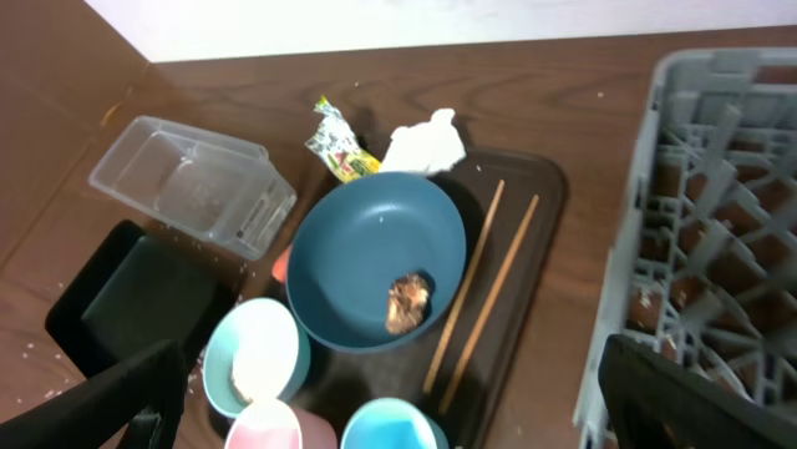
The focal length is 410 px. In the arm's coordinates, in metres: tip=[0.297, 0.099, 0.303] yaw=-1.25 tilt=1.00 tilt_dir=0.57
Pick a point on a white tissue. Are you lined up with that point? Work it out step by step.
White tissue: pixel (427, 149)
Spot straight below the gripper: (526, 434)
Offset right in the picture ≈ -0.069 m
Offset up in the picture ≈ 0.307 m
Picture right, in the arm's axes = (cos(yaw), sin(yaw)) = (cos(-1.25), sin(-1.25)) = (0.315, -0.949)
Picture up, in the arm's axes = (-sin(yaw), cos(yaw)) = (0.949, 0.315)
Move = offset right · picture right + offset up · picture up = -0.069 · (0.315, -0.949) + 0.307 · (0.949, 0.315) = (0.270, 0.162) m
Target = tip + move = (0.297, 0.099) + (0.270, 0.162) = (0.567, 0.261) m
Length of the move = √(0.270² + 0.162²) = 0.315 m
Lined up (within 0.02 m)? 0.315 ≥ 0.02, so no
